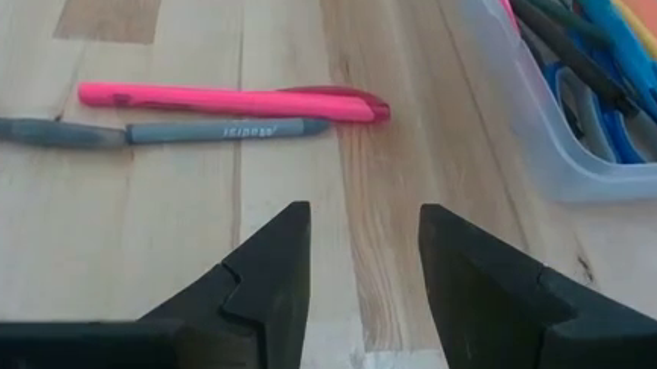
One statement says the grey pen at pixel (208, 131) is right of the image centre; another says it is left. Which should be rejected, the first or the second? the first
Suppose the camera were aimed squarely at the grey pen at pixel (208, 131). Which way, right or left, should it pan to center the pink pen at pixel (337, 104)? right
